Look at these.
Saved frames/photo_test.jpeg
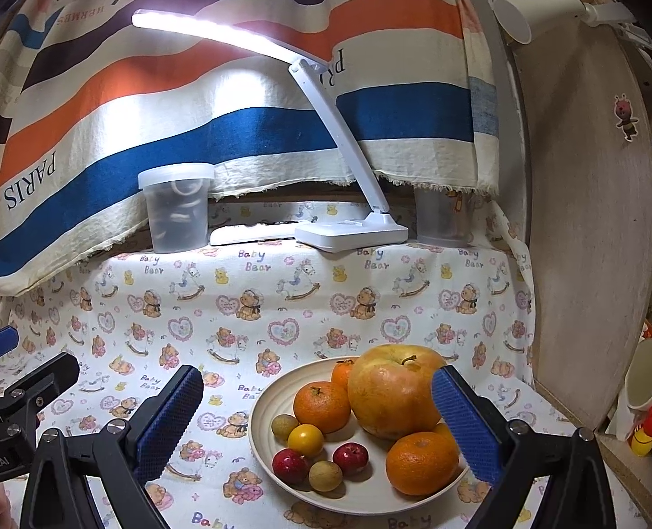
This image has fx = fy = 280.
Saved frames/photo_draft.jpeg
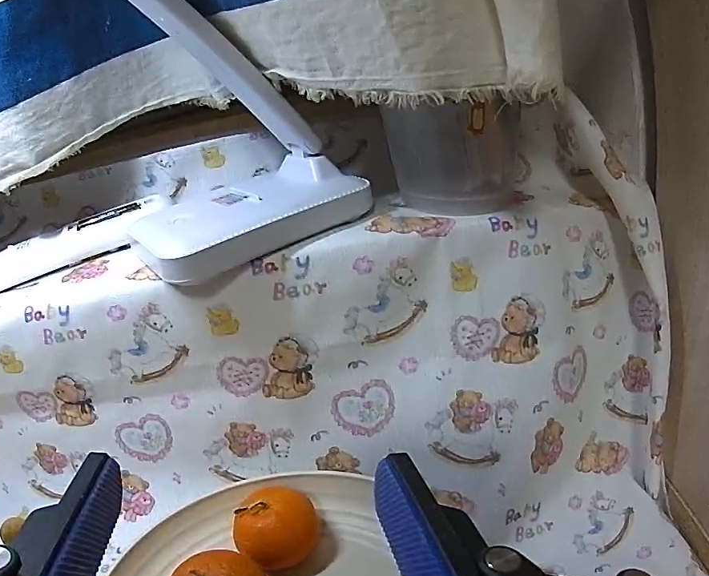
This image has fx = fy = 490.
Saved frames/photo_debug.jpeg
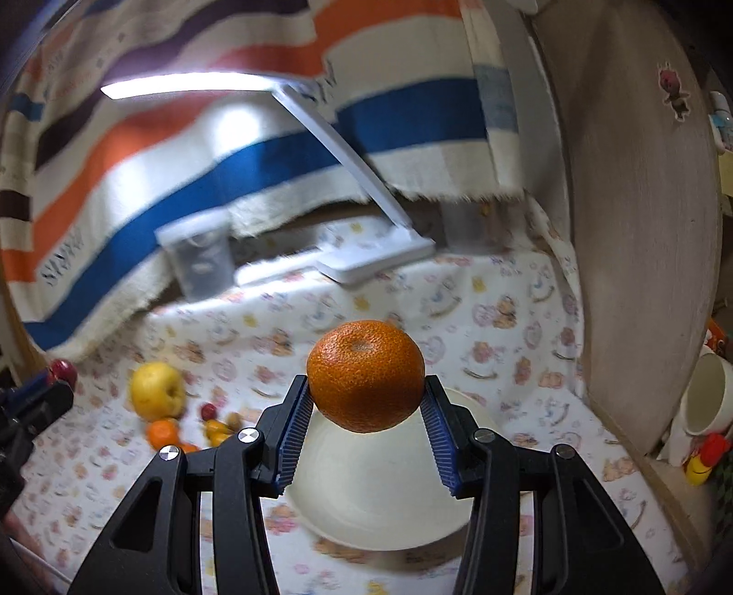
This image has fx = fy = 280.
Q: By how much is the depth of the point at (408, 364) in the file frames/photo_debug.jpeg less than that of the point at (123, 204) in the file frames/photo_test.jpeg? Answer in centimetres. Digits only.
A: 18.2
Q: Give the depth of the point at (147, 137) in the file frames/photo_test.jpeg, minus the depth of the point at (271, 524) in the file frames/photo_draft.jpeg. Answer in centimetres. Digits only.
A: 8.2
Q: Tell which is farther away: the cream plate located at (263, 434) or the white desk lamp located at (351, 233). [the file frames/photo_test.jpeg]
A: white desk lamp
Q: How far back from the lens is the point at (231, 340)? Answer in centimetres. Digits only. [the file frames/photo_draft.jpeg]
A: 25.4
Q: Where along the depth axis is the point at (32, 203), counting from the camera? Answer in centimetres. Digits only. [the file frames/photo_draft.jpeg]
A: 31.4
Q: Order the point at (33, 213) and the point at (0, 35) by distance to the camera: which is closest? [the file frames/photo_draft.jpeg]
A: point at (0, 35)
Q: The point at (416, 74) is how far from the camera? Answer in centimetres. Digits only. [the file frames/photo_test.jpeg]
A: 23.4
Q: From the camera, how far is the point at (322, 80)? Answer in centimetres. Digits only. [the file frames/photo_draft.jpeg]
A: 21.4
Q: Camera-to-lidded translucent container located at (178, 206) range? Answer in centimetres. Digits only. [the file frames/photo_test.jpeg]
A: 29.4
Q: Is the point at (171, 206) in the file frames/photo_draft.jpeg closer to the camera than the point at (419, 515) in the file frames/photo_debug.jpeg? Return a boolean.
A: False
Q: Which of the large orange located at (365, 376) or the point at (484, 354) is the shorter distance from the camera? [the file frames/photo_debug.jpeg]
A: large orange located at (365, 376)
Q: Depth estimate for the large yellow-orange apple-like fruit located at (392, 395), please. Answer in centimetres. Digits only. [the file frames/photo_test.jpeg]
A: 17.3
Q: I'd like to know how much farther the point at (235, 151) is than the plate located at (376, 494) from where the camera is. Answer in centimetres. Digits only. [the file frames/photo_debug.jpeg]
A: 7.4
